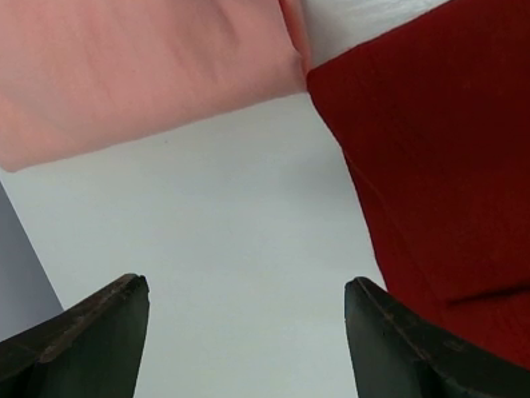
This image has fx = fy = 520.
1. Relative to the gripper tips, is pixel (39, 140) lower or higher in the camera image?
higher
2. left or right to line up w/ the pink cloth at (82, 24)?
left
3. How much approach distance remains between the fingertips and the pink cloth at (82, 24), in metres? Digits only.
0.093
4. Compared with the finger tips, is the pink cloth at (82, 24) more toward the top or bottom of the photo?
top
